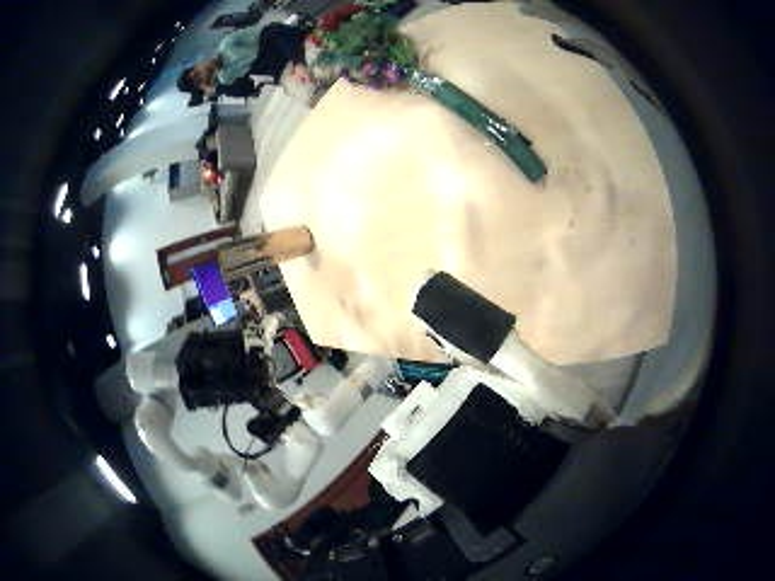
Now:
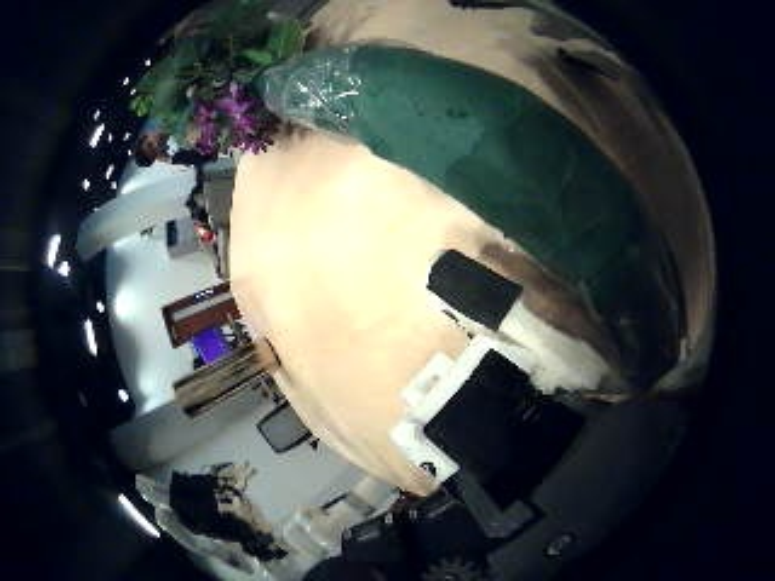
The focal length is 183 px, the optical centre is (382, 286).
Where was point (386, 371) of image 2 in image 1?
[425, 191]
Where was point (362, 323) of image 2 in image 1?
[417, 167]
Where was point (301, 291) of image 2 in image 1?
[377, 162]
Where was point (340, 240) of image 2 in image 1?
[414, 133]
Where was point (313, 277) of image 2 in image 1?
[391, 151]
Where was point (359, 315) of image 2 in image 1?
[417, 164]
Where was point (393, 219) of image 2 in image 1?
[440, 126]
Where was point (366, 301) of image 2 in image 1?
[422, 156]
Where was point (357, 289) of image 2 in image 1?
[419, 152]
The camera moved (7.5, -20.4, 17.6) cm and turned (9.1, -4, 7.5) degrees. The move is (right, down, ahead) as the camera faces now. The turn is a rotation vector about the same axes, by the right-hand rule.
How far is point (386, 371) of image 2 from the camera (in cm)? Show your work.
Same point in image 1: (425, 191)
Lens distortion: too large to triangulate
Depth ~ 14.7 cm
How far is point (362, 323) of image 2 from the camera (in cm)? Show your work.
Same point in image 1: (417, 167)
Lens distortion: too large to triangulate
Depth ~ 14.5 cm
